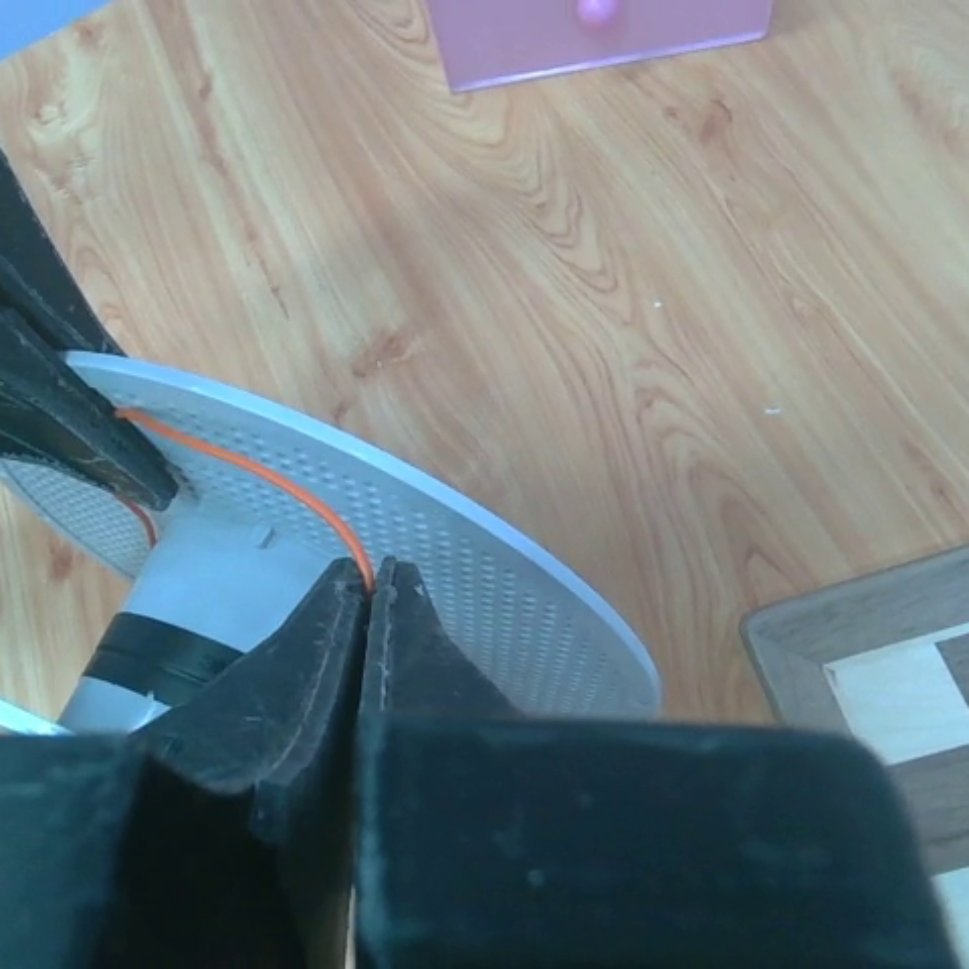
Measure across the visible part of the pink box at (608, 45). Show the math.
True size ≈ 13.2 cm
Edges: (439, 45), (723, 45)
Size in the image = 723 − 439 = 284 px
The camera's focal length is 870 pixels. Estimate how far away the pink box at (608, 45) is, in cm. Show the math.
Depth = focal length × true size / size in the image = 870 × 13.2 / 284 = 40.4 cm
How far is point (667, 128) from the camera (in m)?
0.390
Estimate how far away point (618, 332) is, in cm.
35.8
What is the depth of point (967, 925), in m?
0.235
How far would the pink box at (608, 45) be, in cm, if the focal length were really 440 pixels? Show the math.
Depth = focal length × true size / size in the image = 440 × 13.2 / 284 = 20.5 cm
